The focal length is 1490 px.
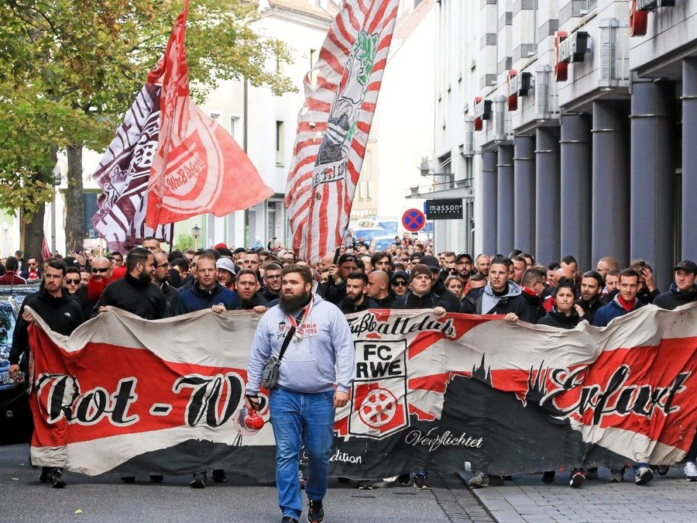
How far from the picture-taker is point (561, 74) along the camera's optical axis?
74.8ft

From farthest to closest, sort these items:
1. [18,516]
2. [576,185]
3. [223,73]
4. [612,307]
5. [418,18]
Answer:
[418,18], [223,73], [576,185], [612,307], [18,516]

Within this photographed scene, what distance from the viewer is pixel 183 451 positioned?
1159 centimetres

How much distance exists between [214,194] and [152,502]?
8581 millimetres

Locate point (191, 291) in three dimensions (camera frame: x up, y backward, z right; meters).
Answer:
(-0.26, -12.95, -1.36)

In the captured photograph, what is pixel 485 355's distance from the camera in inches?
464

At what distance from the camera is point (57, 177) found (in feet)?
113

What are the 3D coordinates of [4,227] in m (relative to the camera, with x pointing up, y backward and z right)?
(1.48, -64.50, -14.91)

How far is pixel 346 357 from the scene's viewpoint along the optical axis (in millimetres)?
9516

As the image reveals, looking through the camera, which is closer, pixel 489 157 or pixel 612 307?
pixel 612 307

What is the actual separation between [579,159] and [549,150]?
296 cm

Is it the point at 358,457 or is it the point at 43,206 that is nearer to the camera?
the point at 358,457

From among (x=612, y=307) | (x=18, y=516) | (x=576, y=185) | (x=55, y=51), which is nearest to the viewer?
(x=18, y=516)

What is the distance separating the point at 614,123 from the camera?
22063 mm

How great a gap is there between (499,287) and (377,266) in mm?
4141

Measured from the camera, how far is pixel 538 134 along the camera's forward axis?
27.6 m

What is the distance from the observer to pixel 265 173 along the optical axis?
67.2m

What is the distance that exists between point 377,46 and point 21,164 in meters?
17.9

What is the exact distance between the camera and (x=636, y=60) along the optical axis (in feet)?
60.4

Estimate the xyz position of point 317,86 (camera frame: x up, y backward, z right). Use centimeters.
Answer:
(169, -1437, -30)

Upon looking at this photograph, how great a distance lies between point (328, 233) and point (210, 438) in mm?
3167

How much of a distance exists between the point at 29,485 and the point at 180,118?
7865mm
